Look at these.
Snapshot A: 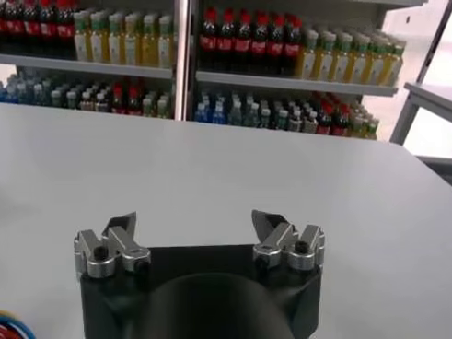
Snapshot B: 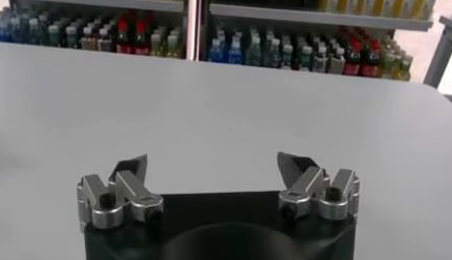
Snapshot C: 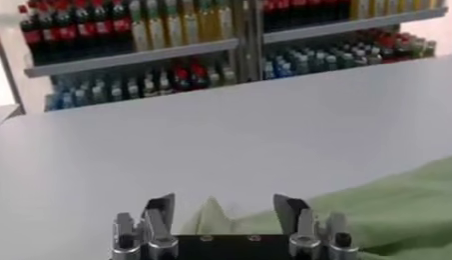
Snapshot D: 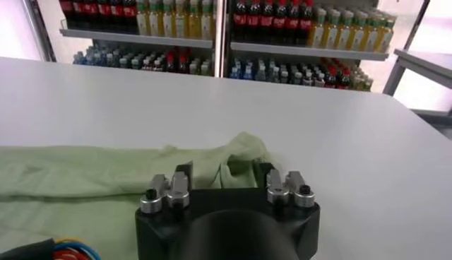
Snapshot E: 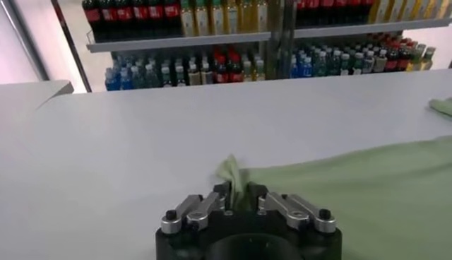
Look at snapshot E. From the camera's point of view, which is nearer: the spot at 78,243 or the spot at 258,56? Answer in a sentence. The spot at 78,243 is closest.
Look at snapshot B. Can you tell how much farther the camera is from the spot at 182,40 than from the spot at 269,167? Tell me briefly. Around 1.07 m deeper.
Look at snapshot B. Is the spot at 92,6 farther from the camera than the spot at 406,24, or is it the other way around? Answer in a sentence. The more distant is the spot at 92,6.
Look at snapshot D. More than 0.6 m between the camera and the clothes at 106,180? No.
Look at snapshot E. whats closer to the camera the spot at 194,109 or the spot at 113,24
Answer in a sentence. The spot at 194,109 is closest.
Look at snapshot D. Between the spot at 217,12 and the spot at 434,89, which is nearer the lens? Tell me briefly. Looks like the spot at 217,12.
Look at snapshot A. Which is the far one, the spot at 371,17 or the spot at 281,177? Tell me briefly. Farther: the spot at 371,17
